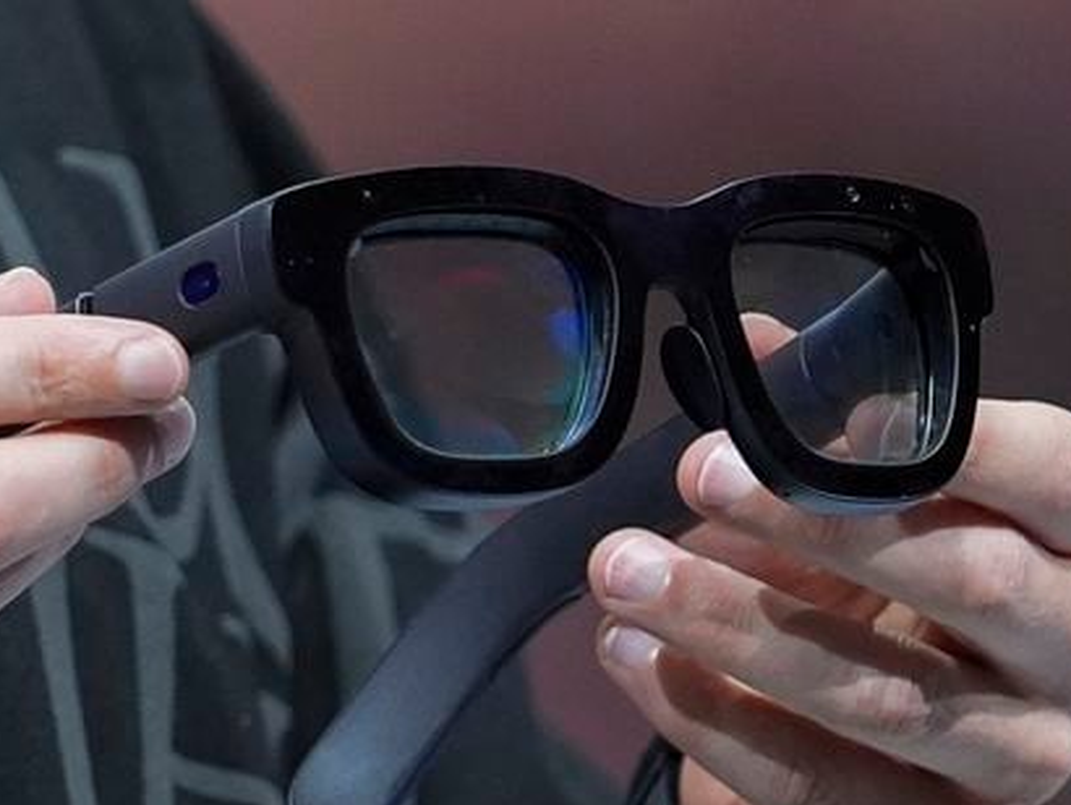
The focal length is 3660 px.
(1) Camera distance of the eyeglass lens at <481, 333>?
1) 65 cm
2) 45 cm
Solution: 1
(2) Along the viewing direction, how far away is the pair of black ar glasses at <547, 388>?
1) 65 cm
2) 13 cm
3) 22 cm
4) 38 cm
Solution: 1
(3) What's the depth to point <753, 761>?
1) 103 cm
2) 149 cm
3) 218 cm
4) 71 cm
Solution: 4
(4) Depth-wise, point <1051, 558> or point <199, 725>: which comes first?
1) point <1051, 558>
2) point <199, 725>
Solution: 1
(5) I need to know if point <113, 769> is closer than 40 cm to the camera.
1) No
2) Yes
Solution: 1
(6) Distance between point <113, 769> and the eyeglass lens at <481, 333> please
1) 24 cm
2) 5 cm
3) 11 cm
Solution: 1
